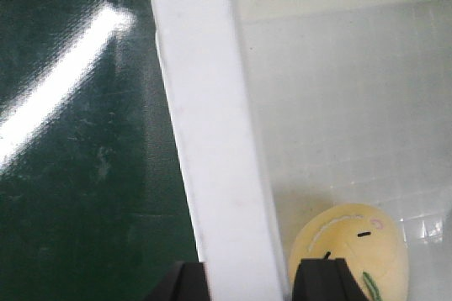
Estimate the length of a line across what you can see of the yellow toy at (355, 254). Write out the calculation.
Actual size ≈ 7.5 cm
Opposite edges: (299, 231), (408, 276)
Size in pixels = sqrt((408 - 299)^2 + (276 - 231)^2) = 118 px
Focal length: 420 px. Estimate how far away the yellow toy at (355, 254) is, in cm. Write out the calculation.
Distance = focal length * actual size / size in pixels = 420 * 7.5 / 118 = 26.7 cm
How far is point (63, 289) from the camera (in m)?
0.298
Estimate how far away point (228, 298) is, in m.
0.078
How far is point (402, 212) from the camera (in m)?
0.330
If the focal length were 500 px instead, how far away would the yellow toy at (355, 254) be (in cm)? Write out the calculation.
Distance = focal length * actual size / size in pixels = 500 * 7.5 / 118 = 31.8 cm
